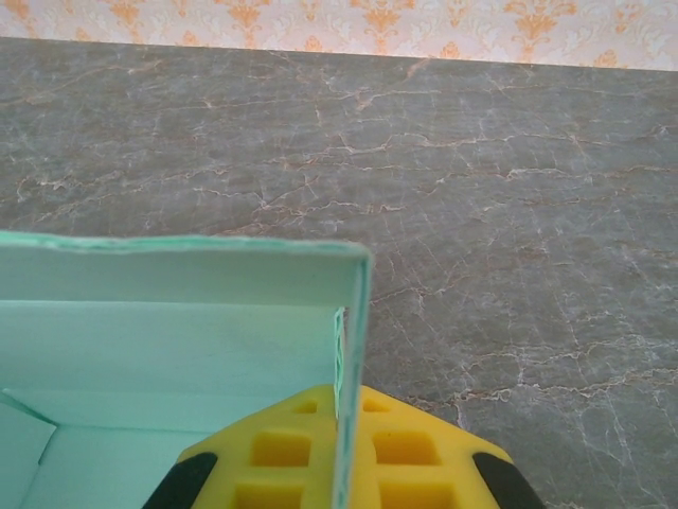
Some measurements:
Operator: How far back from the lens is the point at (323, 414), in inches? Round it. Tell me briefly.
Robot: Roughly 3 inches.
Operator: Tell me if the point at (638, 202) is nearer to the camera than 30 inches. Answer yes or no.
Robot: yes
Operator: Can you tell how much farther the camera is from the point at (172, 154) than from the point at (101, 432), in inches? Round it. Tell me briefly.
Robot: It's 6 inches deeper.
